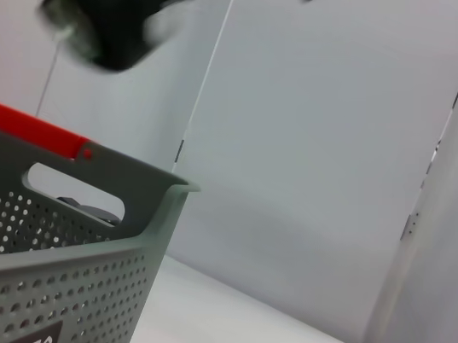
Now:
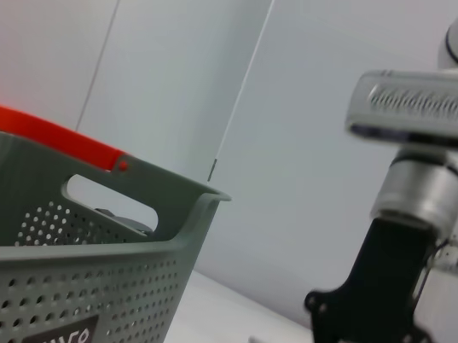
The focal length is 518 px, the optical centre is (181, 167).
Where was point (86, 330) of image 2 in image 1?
[49, 338]
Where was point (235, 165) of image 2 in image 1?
[203, 146]
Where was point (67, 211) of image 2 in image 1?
[29, 201]
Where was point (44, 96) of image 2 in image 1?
[1, 79]
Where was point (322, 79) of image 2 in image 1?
[289, 60]
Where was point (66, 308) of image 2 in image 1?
[27, 317]
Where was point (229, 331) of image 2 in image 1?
[198, 315]
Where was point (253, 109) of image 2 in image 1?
[220, 90]
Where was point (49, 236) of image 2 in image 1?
[9, 228]
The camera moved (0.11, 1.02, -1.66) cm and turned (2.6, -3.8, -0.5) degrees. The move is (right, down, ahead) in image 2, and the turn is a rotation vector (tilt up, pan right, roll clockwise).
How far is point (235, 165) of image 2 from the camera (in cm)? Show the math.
Same point in image 1: (203, 146)
Lens distortion: small
With the camera's turn undone = (203, 146) rotated by (-2.6, 3.8, 0.5) degrees = (238, 170)
Shift in y = 170 - 165 = 5 px, too small to triangulate
Depth by eye ≈ 90.4 cm
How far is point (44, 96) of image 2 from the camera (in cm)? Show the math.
Same point in image 1: (1, 79)
Lens distortion: small
With the camera's turn undone = (1, 79) rotated by (-2.6, 3.8, 0.5) degrees = (40, 103)
Shift in y = 103 - 96 = 7 px, too small to triangulate
Depth by eye ≈ 54.3 cm
